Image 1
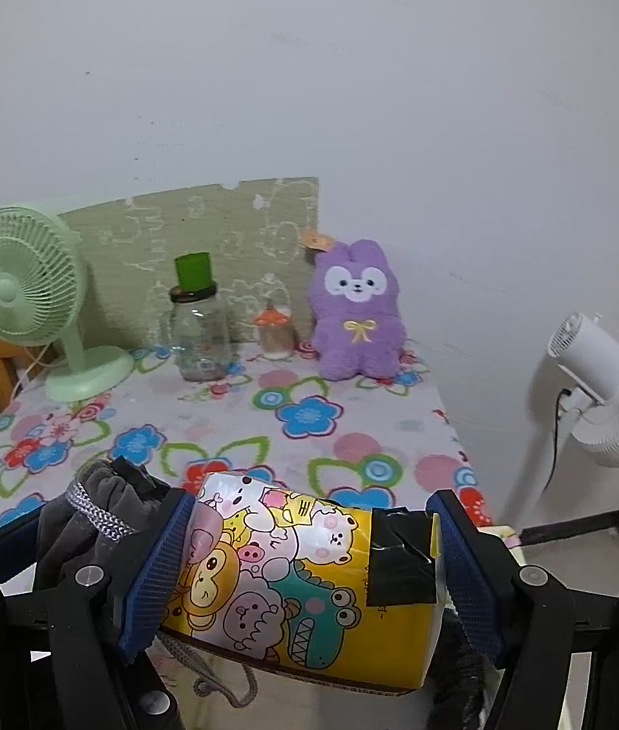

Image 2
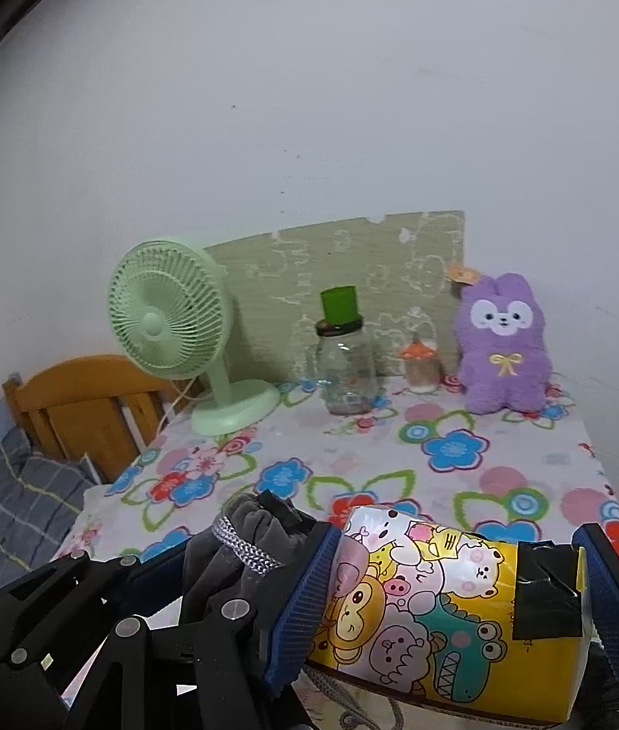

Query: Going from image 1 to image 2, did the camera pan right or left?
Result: Left
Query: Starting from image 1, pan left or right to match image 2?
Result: Left
